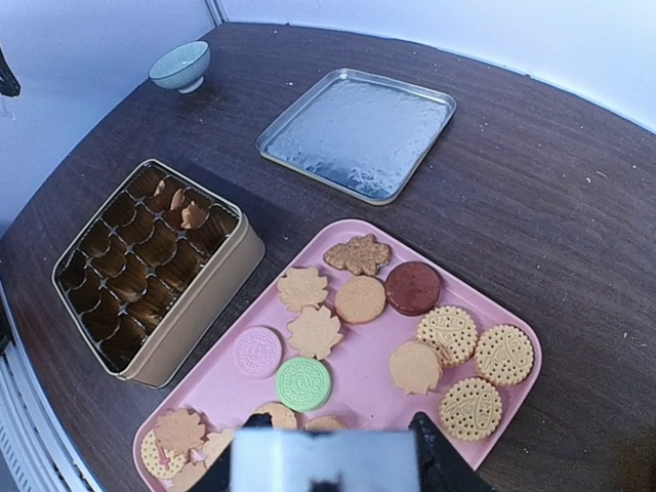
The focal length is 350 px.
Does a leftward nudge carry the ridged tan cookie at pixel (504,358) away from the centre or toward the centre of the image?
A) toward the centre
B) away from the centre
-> A
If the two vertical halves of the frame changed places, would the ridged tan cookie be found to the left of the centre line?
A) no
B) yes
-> B
